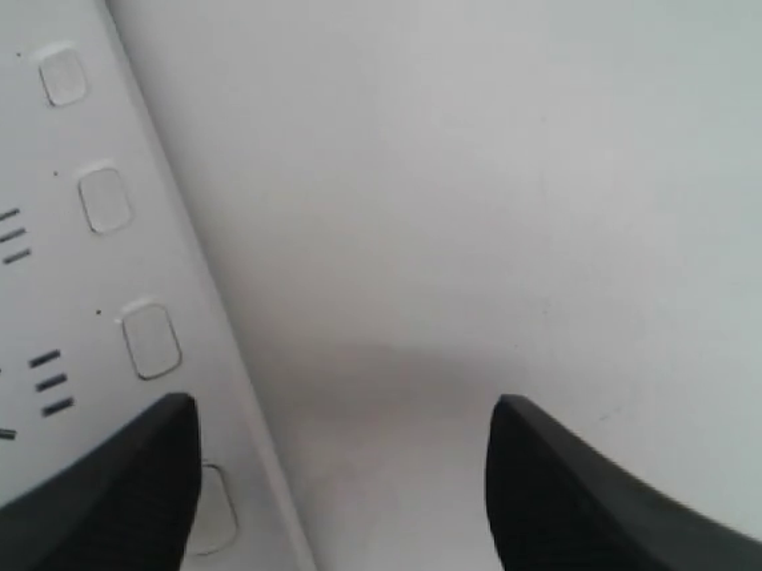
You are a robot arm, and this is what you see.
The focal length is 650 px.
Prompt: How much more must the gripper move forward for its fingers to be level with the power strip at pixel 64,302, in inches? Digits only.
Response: 2.1

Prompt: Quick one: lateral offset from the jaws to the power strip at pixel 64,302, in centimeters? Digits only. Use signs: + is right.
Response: -6.9

